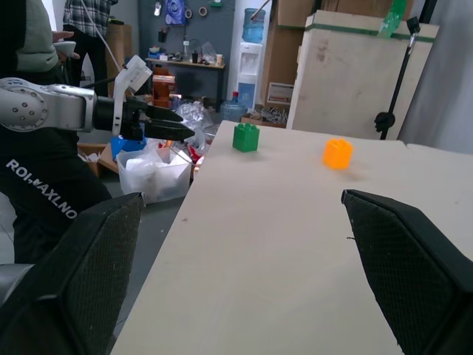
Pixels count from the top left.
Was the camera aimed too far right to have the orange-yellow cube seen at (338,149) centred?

no

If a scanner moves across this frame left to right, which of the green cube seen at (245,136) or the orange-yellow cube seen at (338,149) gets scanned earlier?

the green cube

